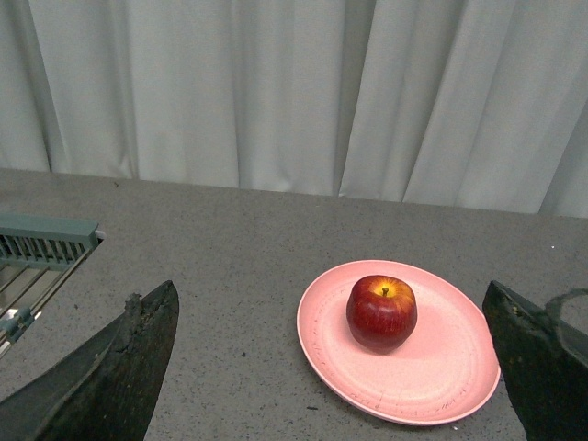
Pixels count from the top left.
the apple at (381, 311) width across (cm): 7.3
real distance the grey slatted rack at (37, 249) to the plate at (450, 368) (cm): 66.5
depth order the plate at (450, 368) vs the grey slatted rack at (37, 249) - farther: grey slatted rack
